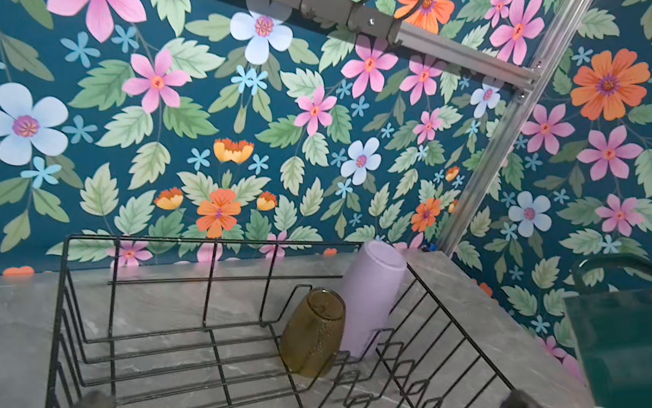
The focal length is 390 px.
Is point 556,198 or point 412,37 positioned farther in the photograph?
point 556,198

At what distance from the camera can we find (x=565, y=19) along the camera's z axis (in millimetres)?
764

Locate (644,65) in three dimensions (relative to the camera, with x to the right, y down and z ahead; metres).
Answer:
(0.547, -0.224, 0.695)

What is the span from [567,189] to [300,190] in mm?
530

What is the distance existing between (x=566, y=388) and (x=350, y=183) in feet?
1.603

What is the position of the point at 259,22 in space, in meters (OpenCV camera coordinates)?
(-0.088, -0.220, 0.498)

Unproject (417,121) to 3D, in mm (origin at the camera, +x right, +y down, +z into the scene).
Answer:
(168, -146, 741)

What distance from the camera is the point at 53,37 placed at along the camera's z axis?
396 mm

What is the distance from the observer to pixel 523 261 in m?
0.860

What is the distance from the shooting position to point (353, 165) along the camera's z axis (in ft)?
2.345

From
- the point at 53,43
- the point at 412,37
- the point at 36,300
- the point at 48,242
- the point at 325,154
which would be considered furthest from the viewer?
the point at 325,154

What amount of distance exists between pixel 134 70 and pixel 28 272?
0.945 ft

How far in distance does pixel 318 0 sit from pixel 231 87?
0.507 feet

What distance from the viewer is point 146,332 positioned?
478 millimetres

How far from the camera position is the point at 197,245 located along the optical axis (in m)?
0.625

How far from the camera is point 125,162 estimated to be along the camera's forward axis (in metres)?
0.501

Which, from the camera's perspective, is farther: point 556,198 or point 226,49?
point 556,198

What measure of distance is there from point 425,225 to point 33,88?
2.516 ft

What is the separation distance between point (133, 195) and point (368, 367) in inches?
15.59

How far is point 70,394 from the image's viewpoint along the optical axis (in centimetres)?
38.8

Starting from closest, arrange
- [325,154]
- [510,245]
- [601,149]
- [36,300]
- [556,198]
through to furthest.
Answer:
[36,300] → [325,154] → [601,149] → [556,198] → [510,245]

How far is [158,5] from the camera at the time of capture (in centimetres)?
43.1
